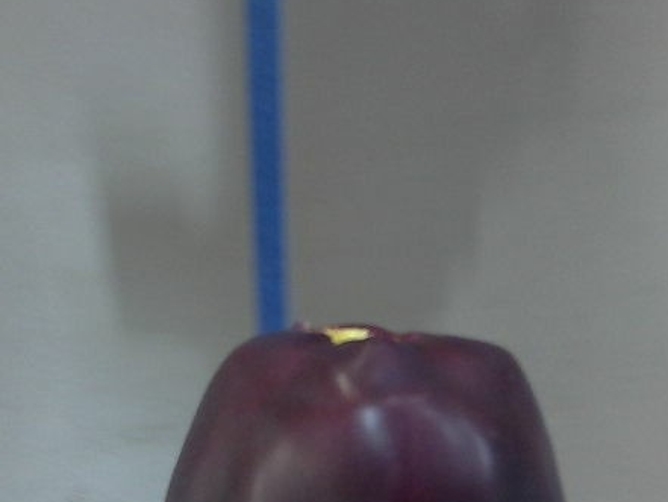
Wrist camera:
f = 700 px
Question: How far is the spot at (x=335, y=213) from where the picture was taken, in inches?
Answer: 8.7 in from the camera.

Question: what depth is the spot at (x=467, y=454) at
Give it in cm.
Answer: It's about 14.8 cm away.

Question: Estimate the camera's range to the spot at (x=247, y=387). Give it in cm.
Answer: Roughly 15.0 cm.

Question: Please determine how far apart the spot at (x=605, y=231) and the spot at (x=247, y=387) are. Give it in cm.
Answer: Close to 14.5 cm.

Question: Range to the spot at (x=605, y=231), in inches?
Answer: Approximately 9.4 in.

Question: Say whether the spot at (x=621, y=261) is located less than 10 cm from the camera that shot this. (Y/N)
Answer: N

